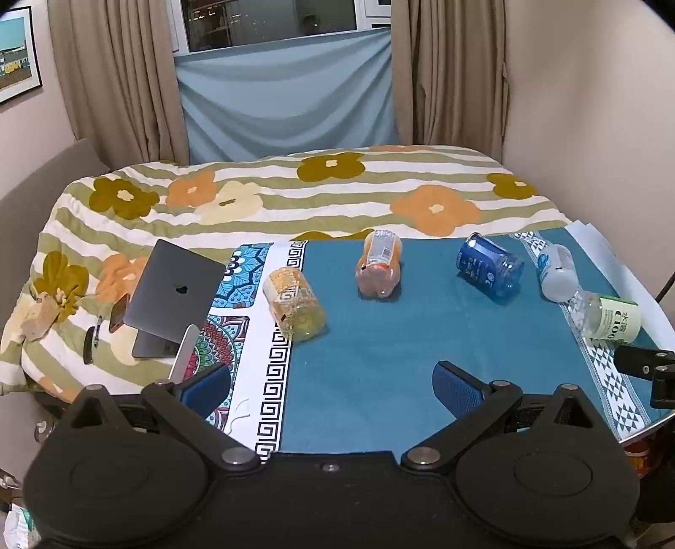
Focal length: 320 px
| pixel of the orange cup | x=379, y=263 |
| distance the teal cloth @ x=371, y=364 to the spot at pixel x=210, y=120 | 1.553 metres |
| more distant: the spot at pixel x=440, y=248 or the spot at pixel x=103, y=355 | the spot at pixel x=103, y=355 |
| depth to the spot at pixel x=287, y=272 | 0.385 metres |
| grey laptop (x, y) | x=175, y=287 |
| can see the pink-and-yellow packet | no |
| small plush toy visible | no |
